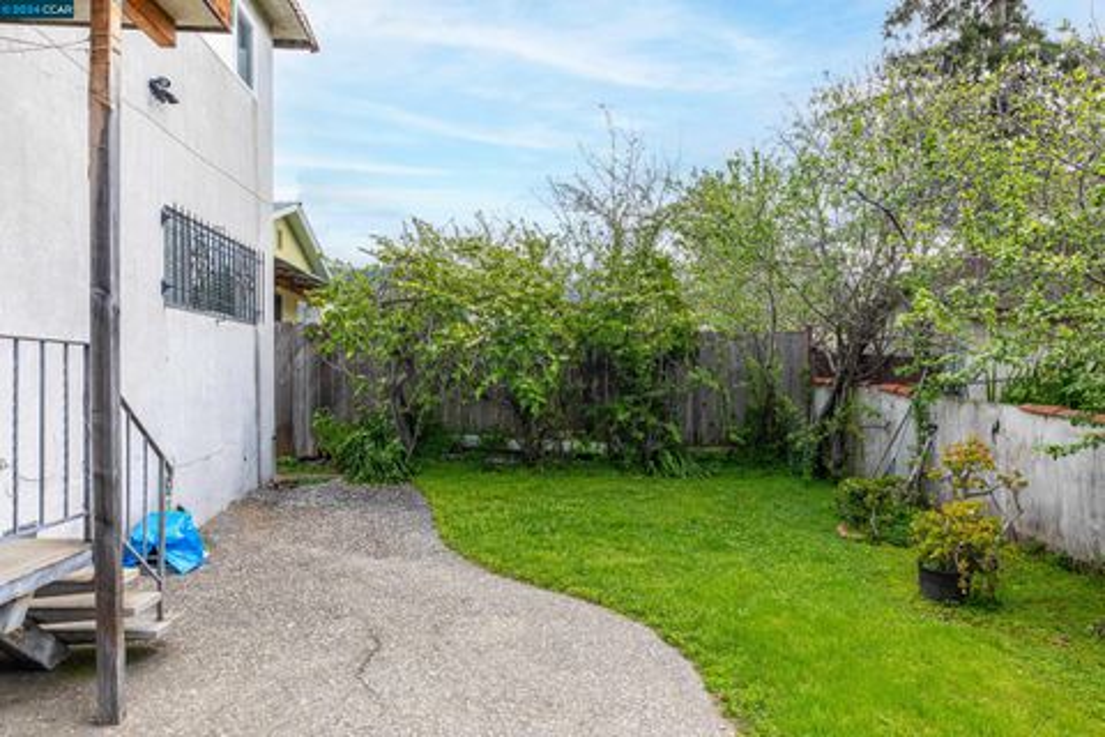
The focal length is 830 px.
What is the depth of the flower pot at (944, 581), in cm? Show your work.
Opposite edges: (918, 584), (965, 594)
Real span ≈ 30.2 cm
Apparent span = √((965 - 918)² + (594 - 584)²) = 48 px
Distance = focal length × real span / apparent span = 830 × 30.2 / 48 = 522.2 cm
